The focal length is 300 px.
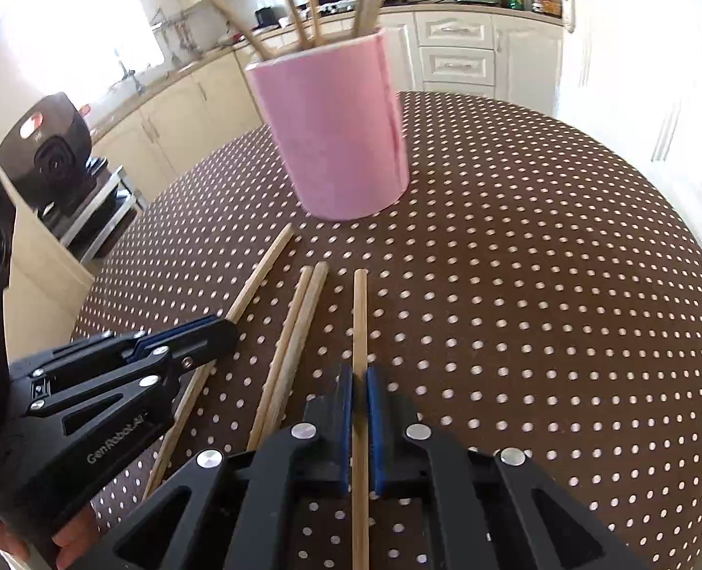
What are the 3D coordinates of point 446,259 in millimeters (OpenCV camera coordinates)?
(52, -15, 163)

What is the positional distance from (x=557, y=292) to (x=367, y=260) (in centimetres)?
10.9

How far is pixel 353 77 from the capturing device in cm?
12.1

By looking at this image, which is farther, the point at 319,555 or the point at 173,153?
the point at 173,153

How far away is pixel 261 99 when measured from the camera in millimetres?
146

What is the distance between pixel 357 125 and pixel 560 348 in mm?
151

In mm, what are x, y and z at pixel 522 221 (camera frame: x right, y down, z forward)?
(108, -42, 168)

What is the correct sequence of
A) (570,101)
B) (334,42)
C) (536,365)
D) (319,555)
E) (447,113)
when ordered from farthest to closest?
(570,101) → (447,113) → (334,42) → (536,365) → (319,555)

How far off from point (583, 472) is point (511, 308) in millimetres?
90

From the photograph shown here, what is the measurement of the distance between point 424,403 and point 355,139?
0.13 m

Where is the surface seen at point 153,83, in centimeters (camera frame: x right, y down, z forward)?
(-139.7, -144.3, 144.8)

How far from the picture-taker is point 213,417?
13.6 cm

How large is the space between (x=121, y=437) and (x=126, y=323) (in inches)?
6.59

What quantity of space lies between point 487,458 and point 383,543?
6.6 centimetres

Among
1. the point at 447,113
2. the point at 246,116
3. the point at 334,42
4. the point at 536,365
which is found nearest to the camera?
the point at 536,365

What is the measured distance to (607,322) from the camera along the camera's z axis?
0.12 metres

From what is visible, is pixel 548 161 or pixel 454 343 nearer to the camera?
pixel 454 343

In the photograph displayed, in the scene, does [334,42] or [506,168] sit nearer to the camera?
[334,42]

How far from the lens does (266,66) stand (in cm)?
12.0

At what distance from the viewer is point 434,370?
130mm

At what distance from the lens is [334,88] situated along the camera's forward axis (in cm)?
12.4

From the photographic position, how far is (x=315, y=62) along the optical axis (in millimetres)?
112

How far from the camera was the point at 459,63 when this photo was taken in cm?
122.6
